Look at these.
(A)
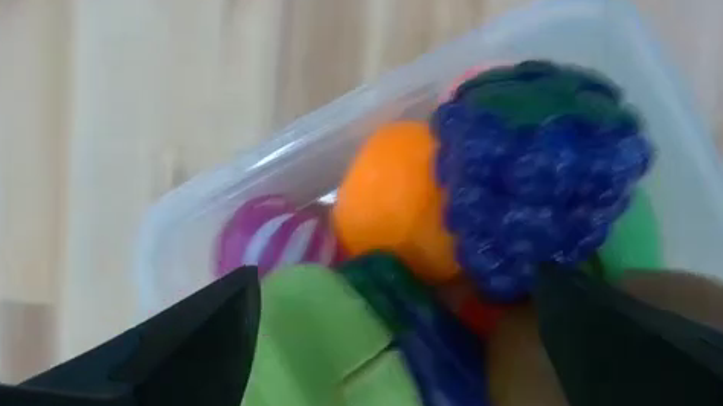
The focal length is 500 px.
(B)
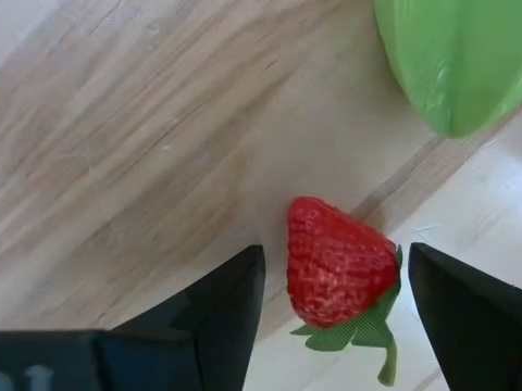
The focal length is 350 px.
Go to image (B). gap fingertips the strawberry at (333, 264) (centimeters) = 1.7
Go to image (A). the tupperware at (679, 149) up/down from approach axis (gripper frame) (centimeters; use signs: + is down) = -1.0
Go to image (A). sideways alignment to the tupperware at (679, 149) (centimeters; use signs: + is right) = 11.3
